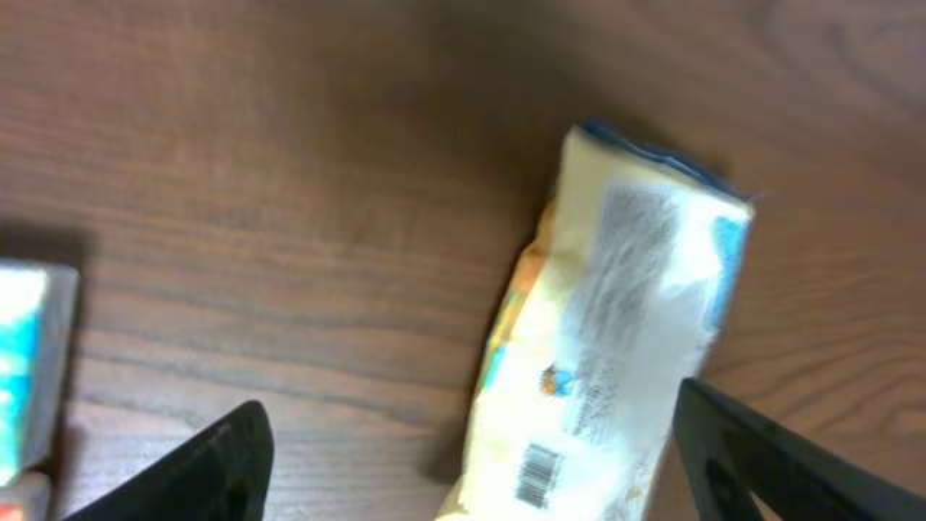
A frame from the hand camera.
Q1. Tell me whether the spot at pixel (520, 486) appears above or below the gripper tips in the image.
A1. below

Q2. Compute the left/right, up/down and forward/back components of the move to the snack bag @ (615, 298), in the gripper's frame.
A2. 74 mm to the right; 39 mm down; 124 mm forward

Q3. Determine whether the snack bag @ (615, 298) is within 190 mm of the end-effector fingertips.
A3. yes

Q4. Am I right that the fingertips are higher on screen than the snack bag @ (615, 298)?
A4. no

